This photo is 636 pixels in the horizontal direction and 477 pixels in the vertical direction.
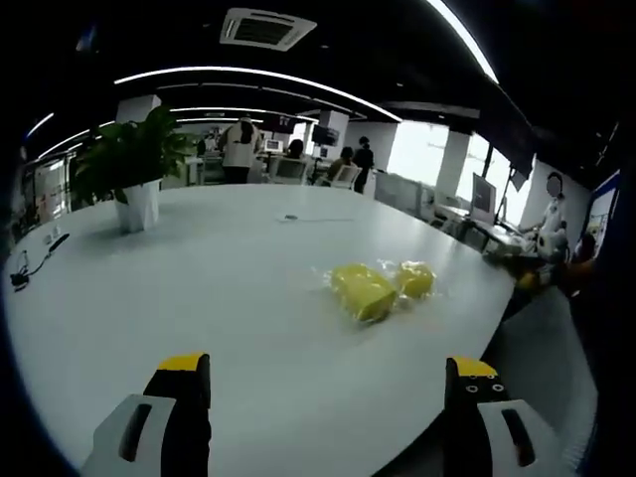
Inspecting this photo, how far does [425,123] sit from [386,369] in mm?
5838

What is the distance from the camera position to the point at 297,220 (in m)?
0.625

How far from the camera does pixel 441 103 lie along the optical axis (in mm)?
2791

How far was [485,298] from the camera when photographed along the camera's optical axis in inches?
16.47

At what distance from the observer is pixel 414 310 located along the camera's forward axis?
338 millimetres

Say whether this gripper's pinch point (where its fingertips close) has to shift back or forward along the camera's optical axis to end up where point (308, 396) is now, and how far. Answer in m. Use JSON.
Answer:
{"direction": "forward", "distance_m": 0.055}

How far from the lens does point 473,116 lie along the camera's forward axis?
263.5 centimetres

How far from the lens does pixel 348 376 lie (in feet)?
0.686

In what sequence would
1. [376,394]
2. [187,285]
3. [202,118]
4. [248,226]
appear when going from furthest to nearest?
[202,118] > [248,226] > [187,285] > [376,394]

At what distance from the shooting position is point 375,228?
2.310 ft

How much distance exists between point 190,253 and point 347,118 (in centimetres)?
677.1

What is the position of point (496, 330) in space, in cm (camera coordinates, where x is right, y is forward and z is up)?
(34.4, 31.2, -14.4)

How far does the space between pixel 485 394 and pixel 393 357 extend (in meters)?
0.195

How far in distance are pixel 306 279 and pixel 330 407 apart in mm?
226

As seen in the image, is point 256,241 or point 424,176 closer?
point 256,241

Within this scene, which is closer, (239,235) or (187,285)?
(187,285)

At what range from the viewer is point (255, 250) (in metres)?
0.415

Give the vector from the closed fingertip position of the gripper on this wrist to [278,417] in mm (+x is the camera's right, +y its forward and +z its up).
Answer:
(-44, 27, -96)

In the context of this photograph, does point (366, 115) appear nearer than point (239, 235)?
No

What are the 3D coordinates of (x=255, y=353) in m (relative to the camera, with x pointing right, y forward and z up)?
(-0.083, 0.212, -0.106)

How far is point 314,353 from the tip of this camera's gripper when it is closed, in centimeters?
12.3

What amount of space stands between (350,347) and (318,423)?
0.364ft

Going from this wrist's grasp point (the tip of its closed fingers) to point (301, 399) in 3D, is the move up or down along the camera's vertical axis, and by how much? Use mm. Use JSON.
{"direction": "down", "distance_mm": 88}

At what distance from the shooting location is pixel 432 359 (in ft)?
0.799

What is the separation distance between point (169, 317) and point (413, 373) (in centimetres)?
32.6

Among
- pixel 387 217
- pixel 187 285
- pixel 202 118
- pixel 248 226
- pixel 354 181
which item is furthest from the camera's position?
pixel 202 118

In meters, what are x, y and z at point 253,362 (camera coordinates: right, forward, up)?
(-0.082, 0.201, -0.112)
